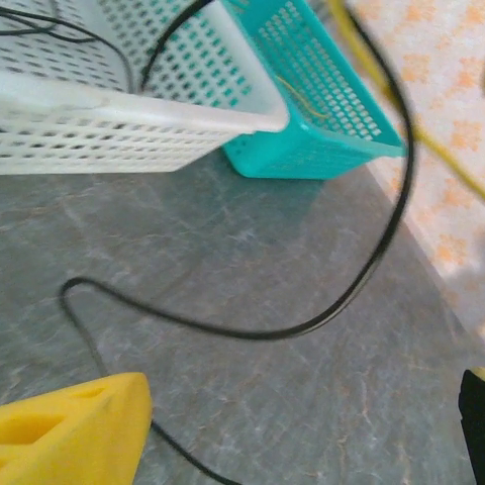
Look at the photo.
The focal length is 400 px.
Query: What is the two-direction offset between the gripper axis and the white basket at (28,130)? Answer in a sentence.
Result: It's 13.2 cm to the left and 3.9 cm up.
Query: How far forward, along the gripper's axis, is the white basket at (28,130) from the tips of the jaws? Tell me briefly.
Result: Roughly 12.1 cm.
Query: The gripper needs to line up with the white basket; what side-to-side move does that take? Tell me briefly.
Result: Looks like 13.2 cm to the left.
